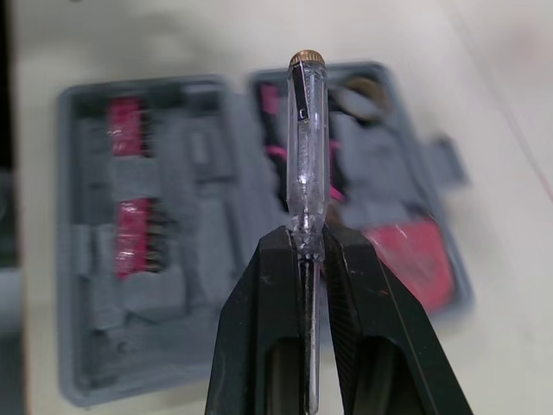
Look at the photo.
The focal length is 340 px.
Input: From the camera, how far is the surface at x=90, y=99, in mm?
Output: 236 millimeters
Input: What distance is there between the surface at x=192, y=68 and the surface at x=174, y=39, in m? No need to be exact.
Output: 0.03 meters
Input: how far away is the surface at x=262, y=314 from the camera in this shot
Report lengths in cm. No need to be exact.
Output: 6 centimeters
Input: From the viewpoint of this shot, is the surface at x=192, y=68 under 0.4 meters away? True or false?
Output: true
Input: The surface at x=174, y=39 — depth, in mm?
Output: 280 millimeters
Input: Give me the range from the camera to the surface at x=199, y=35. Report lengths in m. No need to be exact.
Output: 0.28 meters
